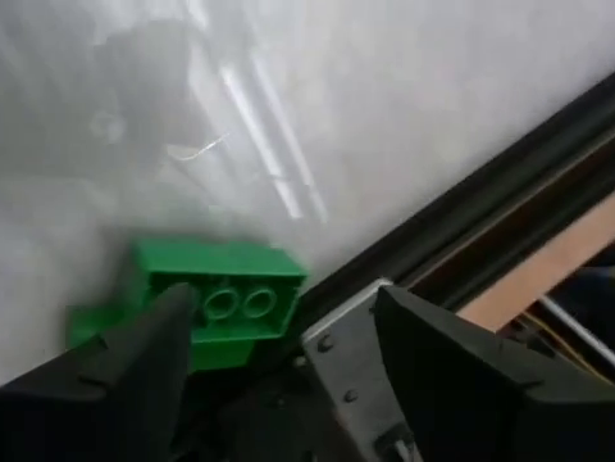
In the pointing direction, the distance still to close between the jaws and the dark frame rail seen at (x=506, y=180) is 5 in.
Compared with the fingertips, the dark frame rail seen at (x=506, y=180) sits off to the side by 5 in to the right.
